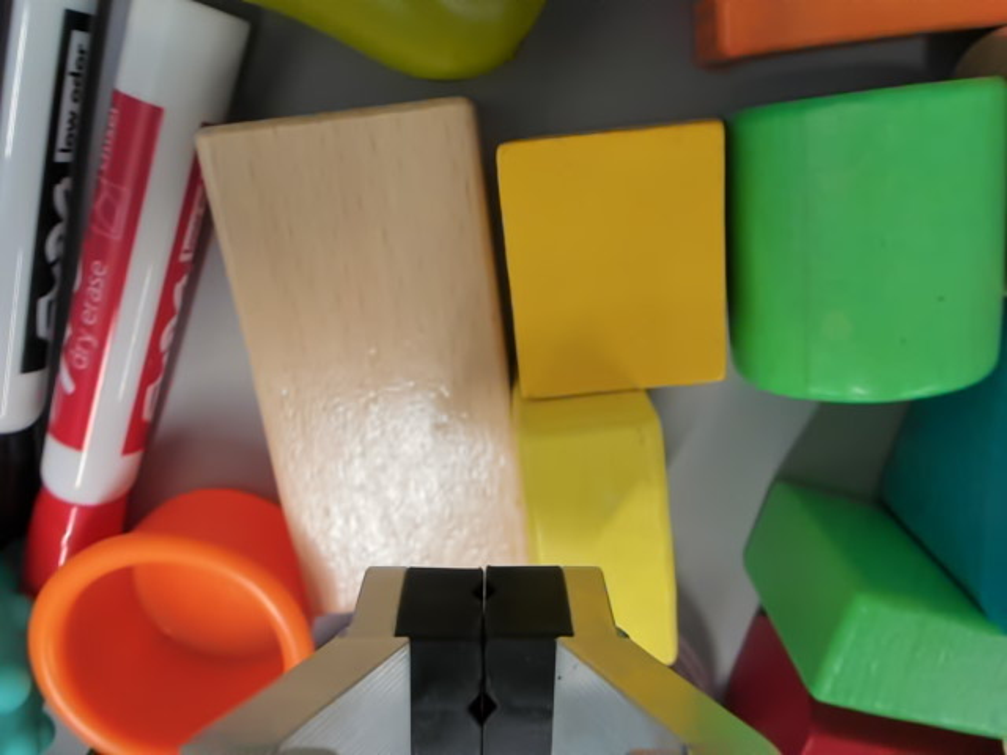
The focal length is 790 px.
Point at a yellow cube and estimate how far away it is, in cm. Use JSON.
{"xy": [614, 213], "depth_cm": 12.0}
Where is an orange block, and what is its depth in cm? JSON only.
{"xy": [732, 27], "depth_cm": 12.3}
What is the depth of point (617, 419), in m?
0.122
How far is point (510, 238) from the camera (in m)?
0.121
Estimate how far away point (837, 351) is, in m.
0.121
